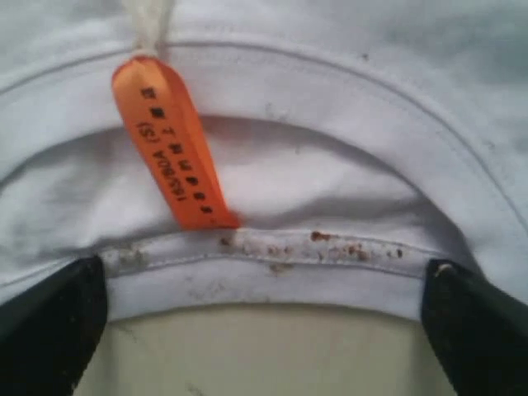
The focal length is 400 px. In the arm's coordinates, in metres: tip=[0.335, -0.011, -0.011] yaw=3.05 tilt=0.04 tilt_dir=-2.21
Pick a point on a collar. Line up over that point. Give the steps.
Collar: at (330, 281)
Spot straight below the gripper: (267, 287)
Error right in the image ≈ 0.019 m
Error up in the image ≈ 0.002 m
Image right, in the arm's axes = (cos(yaw), sin(yaw)) = (cos(3.05), sin(3.05)) = (-0.996, 0.091)
Image up, in the arm's axes = (-sin(yaw), cos(yaw)) = (-0.091, -0.996)
Move = error right × image right + error up × image up = 0.019 × (-0.996, 0.091) + 0.002 × (-0.091, -0.996) = (-0.019, 0.000) m
Target = tip + move = (0.335, -0.011) + (-0.019, 0.000) = (0.316, -0.011) m
Length of the move = √((-0.019)² + 0.000²) = 0.019 m
Lined up to begin with (within 0.02 m)? 0.019 < 0.02, so yes
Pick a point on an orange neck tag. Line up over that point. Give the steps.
Orange neck tag: at (174, 157)
Spot straight below the gripper: (267, 287)
Error right in the image ≈ -0.022 m
Error up in the image ≈ 0.043 m
Image right, in the arm's axes = (cos(yaw), sin(yaw)) = (cos(3.05), sin(3.05)) = (-0.996, 0.091)
Image up, in the arm's axes = (-sin(yaw), cos(yaw)) = (-0.091, -0.996)
Move = error right × image right + error up × image up = -0.022 × (-0.996, 0.091) + 0.043 × (-0.091, -0.996) = (0.018, -0.045) m
Target = tip + move = (0.335, -0.011) + (0.018, -0.045) = (0.353, -0.056) m
Length of the move = √(0.018² + (-0.045)²) = 0.048 m
Lined up to begin with (within 0.02 m)? 0.048 ≥ 0.02, so no
